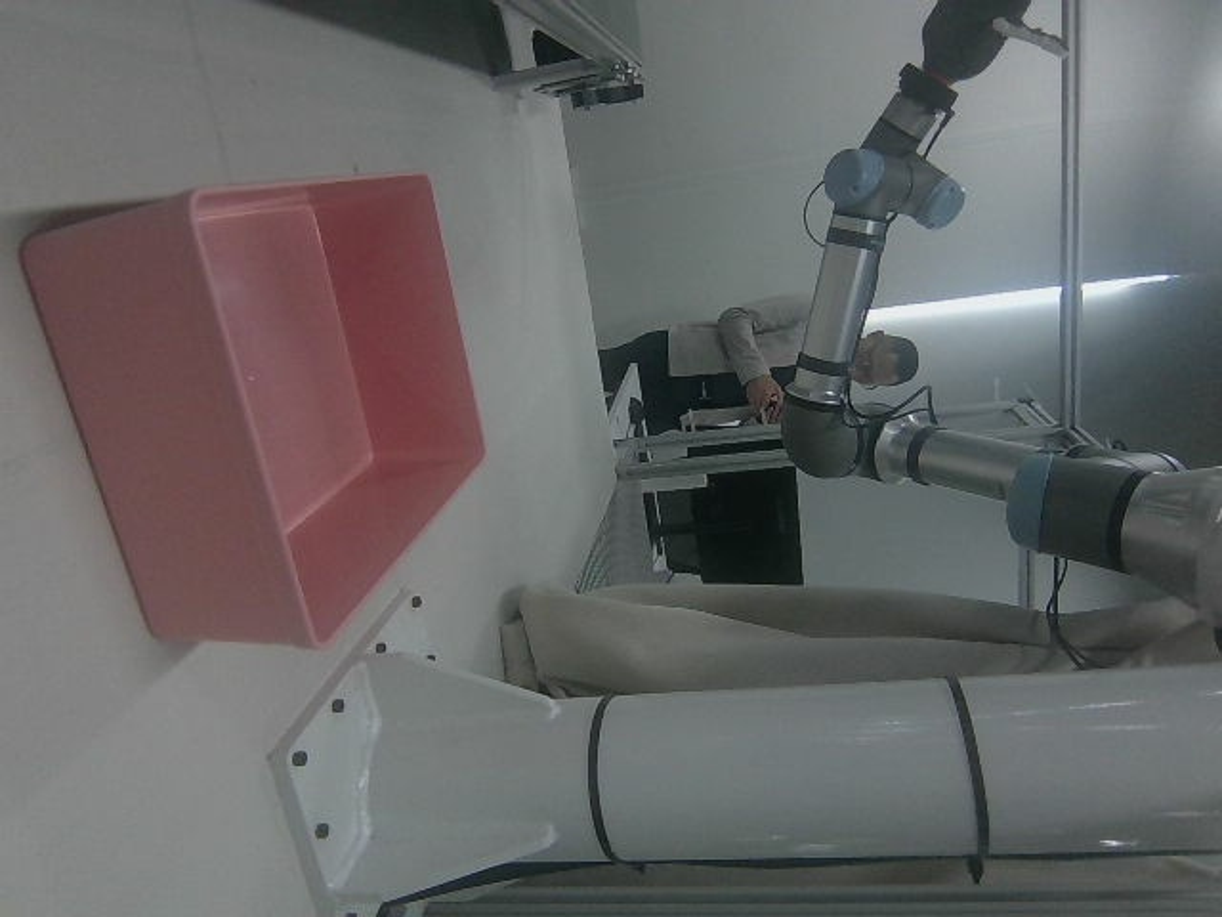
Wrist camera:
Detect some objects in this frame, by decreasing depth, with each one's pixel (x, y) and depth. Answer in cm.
- beige cloth: [636, 639]; 101.9 cm
- pink plastic bin: [270, 392]; 62.8 cm

